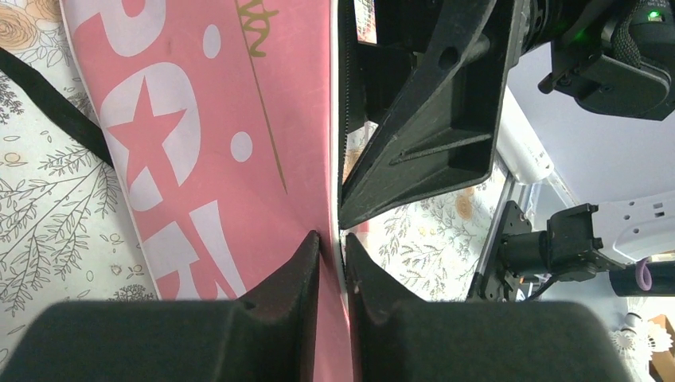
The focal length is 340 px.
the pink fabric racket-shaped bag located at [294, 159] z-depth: 14.9 centimetres.
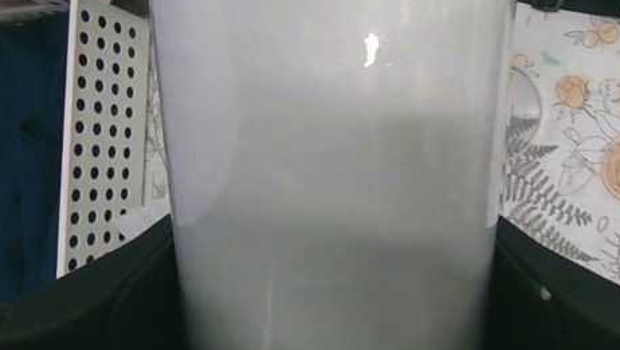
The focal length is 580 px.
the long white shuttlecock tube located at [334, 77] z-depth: 7.8 centimetres.
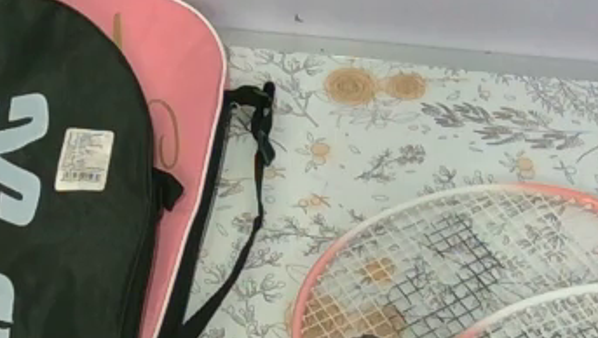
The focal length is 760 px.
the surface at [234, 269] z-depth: 50.0 centimetres.
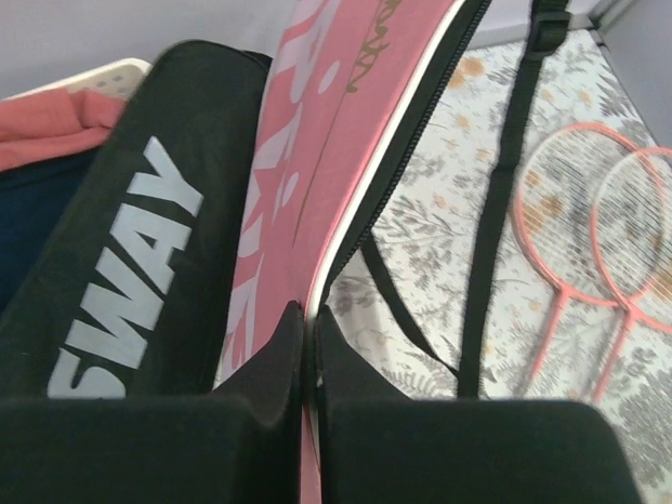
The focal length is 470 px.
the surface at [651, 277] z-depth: 55.5 centimetres.
